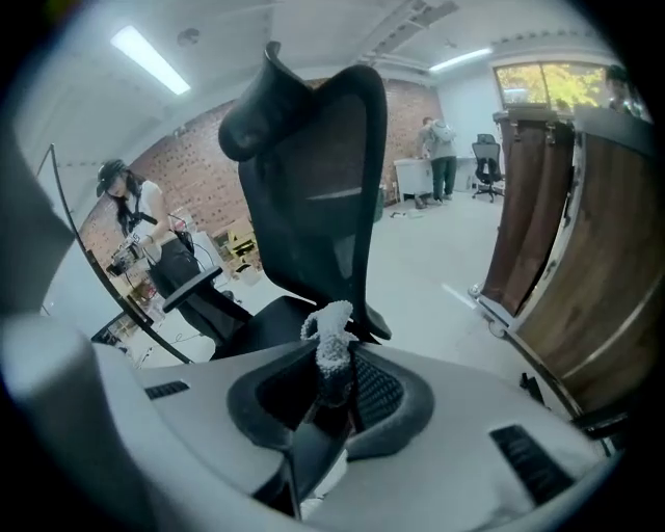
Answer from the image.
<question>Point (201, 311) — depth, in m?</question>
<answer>It's 0.886 m away.</answer>
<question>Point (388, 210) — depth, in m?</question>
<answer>It's 2.647 m away.</answer>
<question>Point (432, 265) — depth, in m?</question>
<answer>It's 1.241 m away.</answer>
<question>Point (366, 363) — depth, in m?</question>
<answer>It's 0.078 m away.</answer>
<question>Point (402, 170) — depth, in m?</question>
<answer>It's 2.551 m away.</answer>
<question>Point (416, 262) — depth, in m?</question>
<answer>It's 1.338 m away.</answer>
